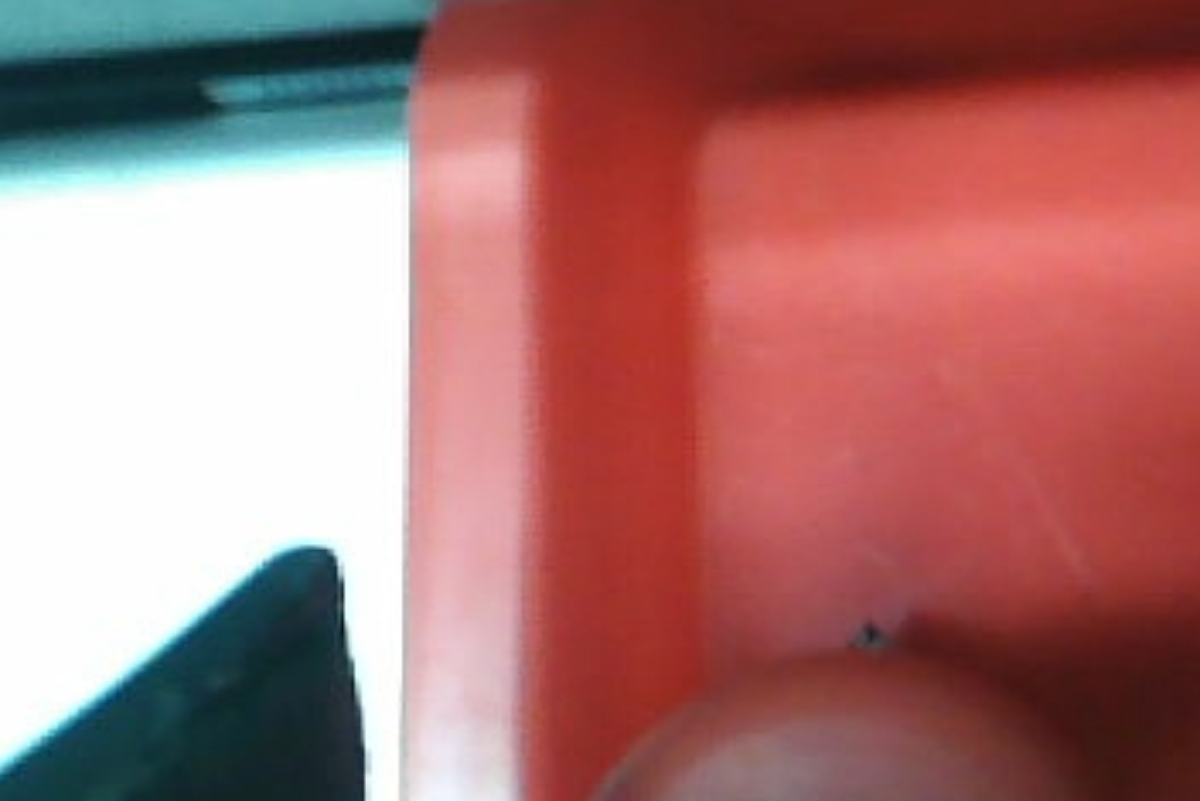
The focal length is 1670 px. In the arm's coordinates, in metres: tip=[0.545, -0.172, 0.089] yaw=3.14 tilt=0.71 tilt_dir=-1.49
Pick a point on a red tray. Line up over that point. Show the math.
Red tray: at (1000, 305)
Going straight down, the gripper lands at: (877, 661)
Error right in the image ≈ 0.011 m
Error up in the image ≈ 0.041 m
Image right, in the arm's axes = (cos(yaw), sin(yaw)) = (cos(3.14), sin(3.14)) = (-1.000, 0.002)
Image up, in the arm's axes = (-sin(yaw), cos(yaw)) = (-0.002, -1.000)
Move = error right × image right + error up × image up = 0.011 × (-1.000, 0.002) + 0.041 × (-0.002, -1.000) = (-0.011, -0.041) m
Goal = tip + move = (0.545, -0.172) + (-0.011, -0.041) = (0.534, -0.213) m
Length of the move = √((-0.011)² + (-0.041)²) = 0.042 m
Lined up before the move (within 0.02 m)? 0.042 ≥ 0.02, so no
